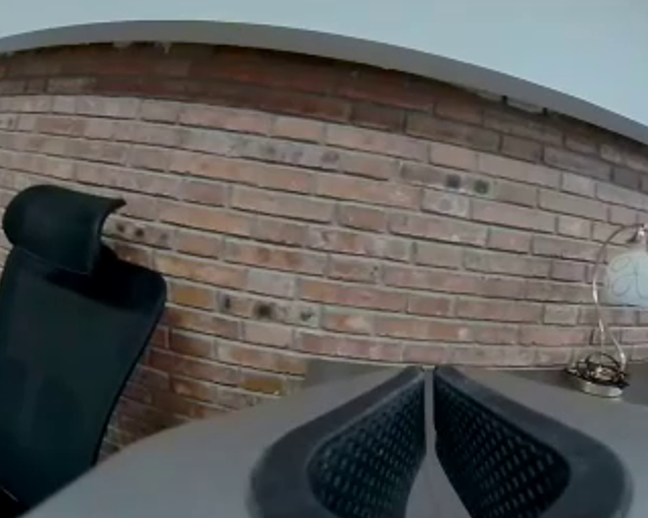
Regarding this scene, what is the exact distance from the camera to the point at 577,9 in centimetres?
40.9

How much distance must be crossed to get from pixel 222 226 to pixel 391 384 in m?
0.66

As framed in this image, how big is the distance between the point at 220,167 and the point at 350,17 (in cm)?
41.9

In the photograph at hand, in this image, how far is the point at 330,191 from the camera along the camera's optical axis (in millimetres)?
661

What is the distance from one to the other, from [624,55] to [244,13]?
0.89 metres

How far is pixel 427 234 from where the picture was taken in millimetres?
643

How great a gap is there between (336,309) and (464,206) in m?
0.37

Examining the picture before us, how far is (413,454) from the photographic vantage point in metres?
0.10

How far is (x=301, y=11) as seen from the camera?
0.50m

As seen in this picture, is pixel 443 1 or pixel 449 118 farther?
pixel 449 118

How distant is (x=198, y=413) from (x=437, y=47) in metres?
0.99

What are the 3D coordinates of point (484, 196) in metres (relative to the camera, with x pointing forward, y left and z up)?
(0.616, -0.357, 0.141)

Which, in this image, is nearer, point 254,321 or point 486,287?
point 486,287

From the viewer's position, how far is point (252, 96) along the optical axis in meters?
0.66

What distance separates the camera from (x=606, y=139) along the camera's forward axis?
547 mm

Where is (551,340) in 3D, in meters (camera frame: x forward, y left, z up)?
(0.627, -0.554, -0.229)

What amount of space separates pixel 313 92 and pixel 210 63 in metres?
0.27

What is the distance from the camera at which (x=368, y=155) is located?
25.28 inches

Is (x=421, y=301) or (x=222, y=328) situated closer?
(x=421, y=301)

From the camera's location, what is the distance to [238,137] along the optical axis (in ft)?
2.22

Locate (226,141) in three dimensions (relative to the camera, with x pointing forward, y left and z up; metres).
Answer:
(0.681, 0.228, 0.256)
